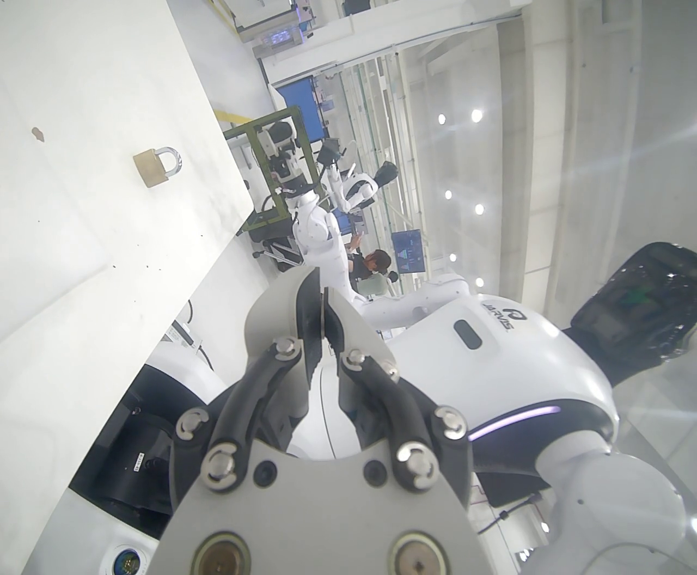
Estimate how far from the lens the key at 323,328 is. The picture puts the key at 323,328 at a depth of 0.13 metres.
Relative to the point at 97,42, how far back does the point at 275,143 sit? The point at 275,143 is more remote from the camera than the point at 97,42 by 0.21 metres.
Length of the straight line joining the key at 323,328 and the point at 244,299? The 3D distance between the key at 323,328 and the point at 244,299 comes to 1.94 metres.
